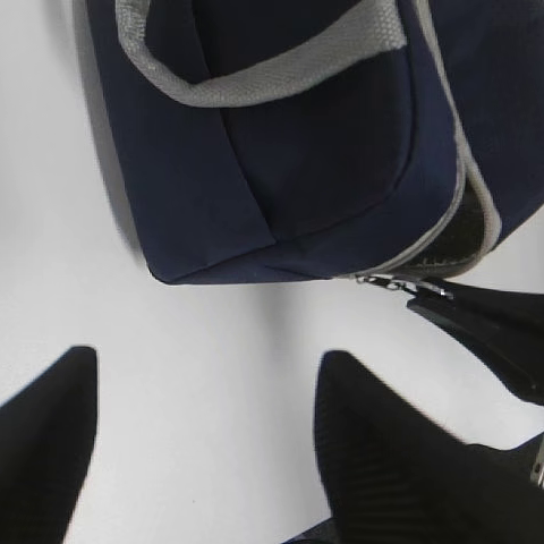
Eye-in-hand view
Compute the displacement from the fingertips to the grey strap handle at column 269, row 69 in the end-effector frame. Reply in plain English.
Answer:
You'd move 0.022 m to the right, 0.062 m up and 0.117 m forward.
